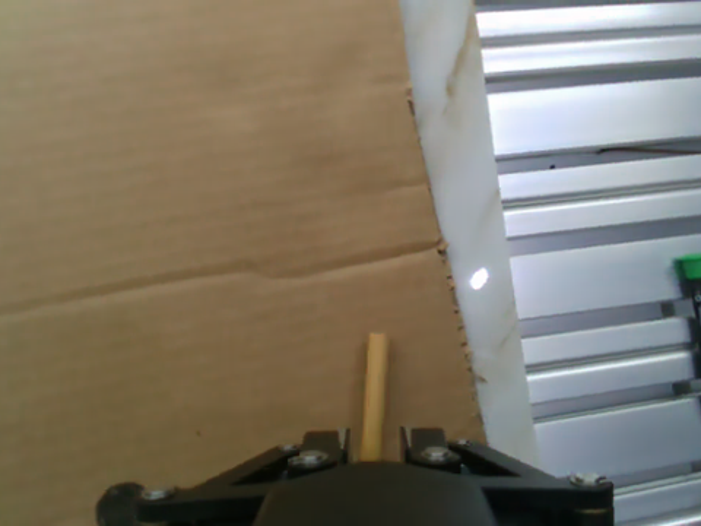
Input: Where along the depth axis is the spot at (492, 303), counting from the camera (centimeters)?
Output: 30.7
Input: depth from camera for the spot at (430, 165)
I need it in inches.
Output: 12.0
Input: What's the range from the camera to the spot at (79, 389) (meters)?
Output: 0.277
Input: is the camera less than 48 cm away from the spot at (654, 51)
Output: yes
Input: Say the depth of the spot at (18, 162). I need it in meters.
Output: 0.278
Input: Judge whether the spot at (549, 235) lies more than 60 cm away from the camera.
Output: no
